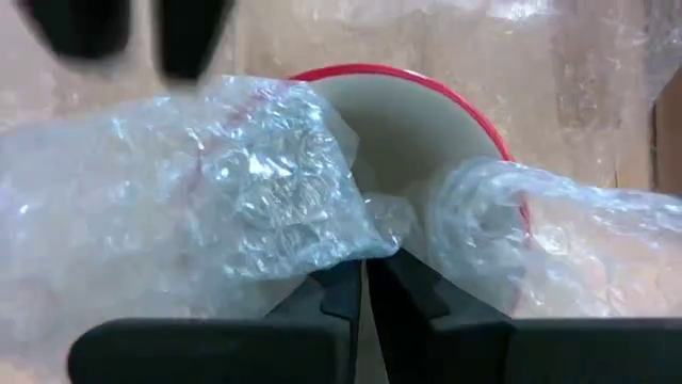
* **distance from camera to the spot at pixel column 123, row 85:** 15.8 cm
* **estimated depth of the spot at pixel column 144, row 93:** 15.9 cm
* **Euclidean the spot at pixel column 172, row 352–the spot at pixel column 520, row 52:** 21.9 cm
* **the spot at pixel column 172, row 352 camera distance:** 3.6 cm
* **the spot at pixel column 425, row 43 distance from lens:** 18.3 cm
* **the spot at pixel column 36, row 89 depth:** 15.1 cm
* **the spot at pixel column 520, row 52 depth estimate:** 19.2 cm
